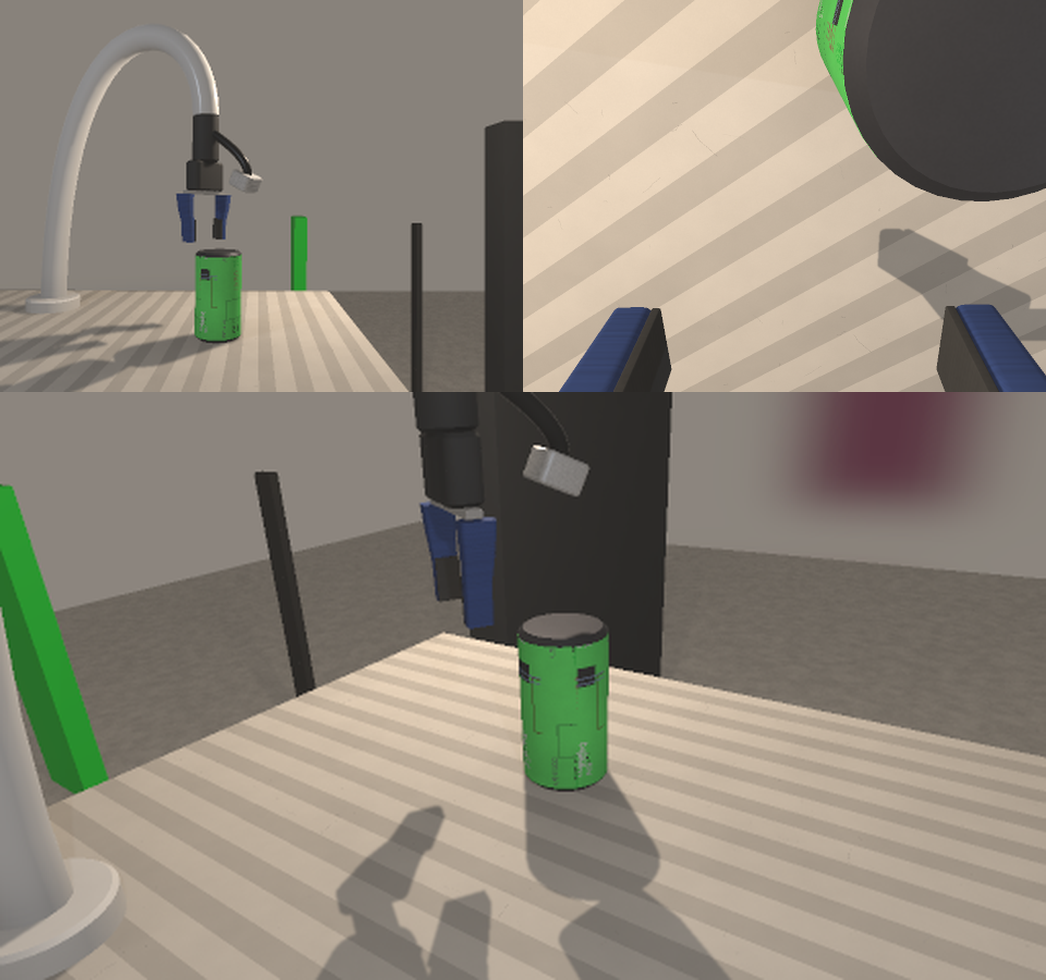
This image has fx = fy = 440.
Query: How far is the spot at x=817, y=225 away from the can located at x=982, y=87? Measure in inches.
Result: That's roughly 6.2 inches.
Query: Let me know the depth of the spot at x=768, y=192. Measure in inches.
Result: Looks like 9.0 inches.
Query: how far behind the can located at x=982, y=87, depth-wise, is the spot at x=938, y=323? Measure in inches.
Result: My estimate is 7.0 inches.
